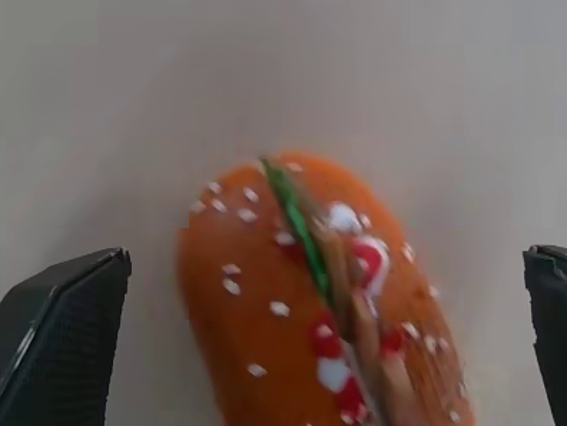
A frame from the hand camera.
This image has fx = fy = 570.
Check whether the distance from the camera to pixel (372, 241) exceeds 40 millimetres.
Yes
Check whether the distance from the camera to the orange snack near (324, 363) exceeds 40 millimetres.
Yes
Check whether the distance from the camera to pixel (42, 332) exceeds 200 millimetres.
No
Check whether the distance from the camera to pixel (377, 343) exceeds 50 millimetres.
Yes
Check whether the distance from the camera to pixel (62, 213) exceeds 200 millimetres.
No
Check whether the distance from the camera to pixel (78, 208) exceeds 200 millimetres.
No
